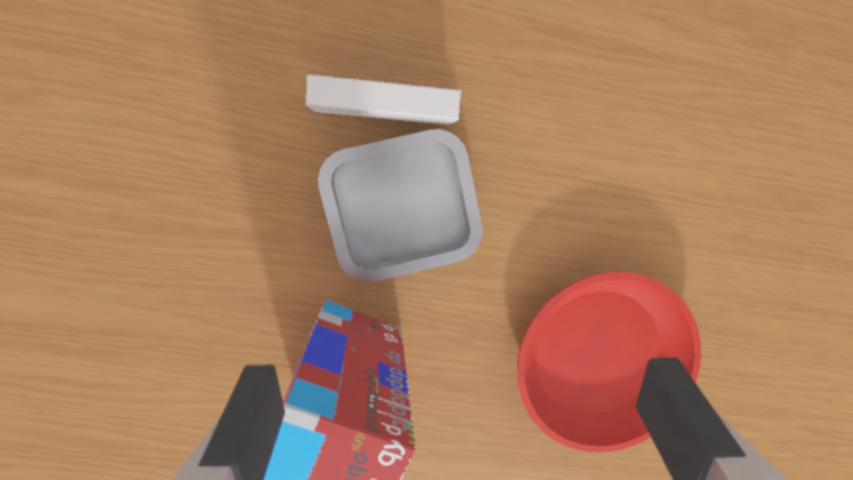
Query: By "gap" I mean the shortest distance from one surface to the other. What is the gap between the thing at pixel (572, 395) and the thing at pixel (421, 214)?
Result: 6 centimeters
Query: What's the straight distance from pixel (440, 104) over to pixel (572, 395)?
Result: 21 centimeters
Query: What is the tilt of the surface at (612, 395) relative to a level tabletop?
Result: 0°
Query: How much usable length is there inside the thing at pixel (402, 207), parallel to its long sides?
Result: 7 centimeters
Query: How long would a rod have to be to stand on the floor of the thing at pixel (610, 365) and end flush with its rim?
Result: 2 centimeters
